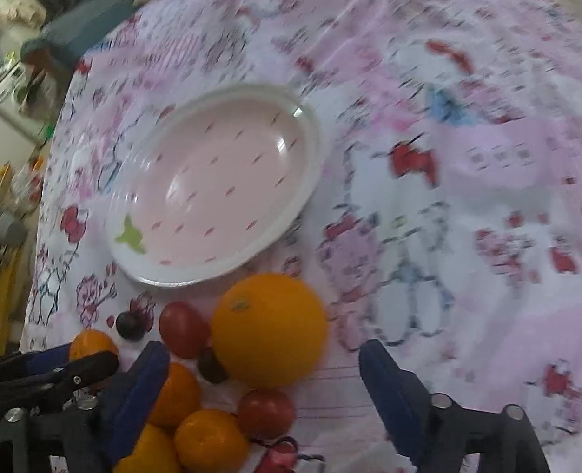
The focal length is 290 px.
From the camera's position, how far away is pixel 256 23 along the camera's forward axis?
320 mm

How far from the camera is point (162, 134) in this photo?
0.847ft

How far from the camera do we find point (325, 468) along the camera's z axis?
0.106m

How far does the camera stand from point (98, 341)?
0.157 m

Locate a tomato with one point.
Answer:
[266, 412]

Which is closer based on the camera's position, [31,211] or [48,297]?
[48,297]

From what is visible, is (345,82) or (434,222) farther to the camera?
(345,82)

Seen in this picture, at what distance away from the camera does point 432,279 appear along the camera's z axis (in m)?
0.152

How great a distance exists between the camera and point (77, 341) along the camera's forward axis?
150 mm

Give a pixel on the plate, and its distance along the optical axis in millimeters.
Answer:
(214, 182), 235 millimeters

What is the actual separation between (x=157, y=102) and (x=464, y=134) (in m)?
0.339

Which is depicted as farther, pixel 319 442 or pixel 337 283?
pixel 337 283

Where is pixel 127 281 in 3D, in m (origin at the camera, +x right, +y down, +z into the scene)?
(-0.132, 0.034, 0.203)

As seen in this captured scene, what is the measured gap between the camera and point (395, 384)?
0.078 meters

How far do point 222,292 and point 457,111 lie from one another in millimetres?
233

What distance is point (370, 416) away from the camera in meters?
0.123

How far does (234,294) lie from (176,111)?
0.219 m

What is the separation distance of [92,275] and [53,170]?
0.915ft

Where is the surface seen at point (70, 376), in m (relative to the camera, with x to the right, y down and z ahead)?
(-0.125, 0.077, 0.113)
